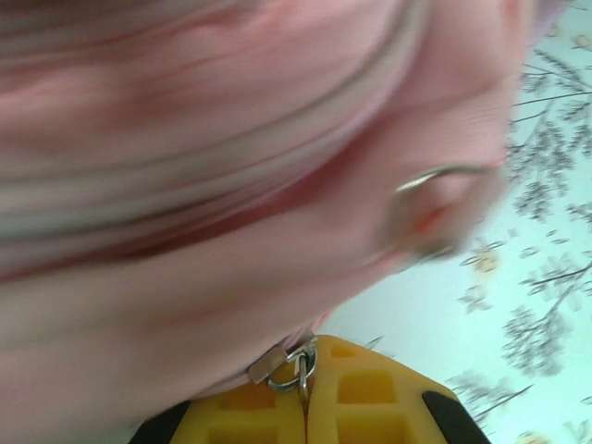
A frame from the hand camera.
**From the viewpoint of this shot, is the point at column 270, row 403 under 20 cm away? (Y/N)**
Y

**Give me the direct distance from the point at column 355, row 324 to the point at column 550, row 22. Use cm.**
roughly 18.1 cm

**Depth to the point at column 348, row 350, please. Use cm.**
roughly 8.1 cm

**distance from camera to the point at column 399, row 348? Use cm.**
roughly 12.8 cm

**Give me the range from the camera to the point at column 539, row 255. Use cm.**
roughly 14.2 cm

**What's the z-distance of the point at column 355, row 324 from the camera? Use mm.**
roughly 129 mm

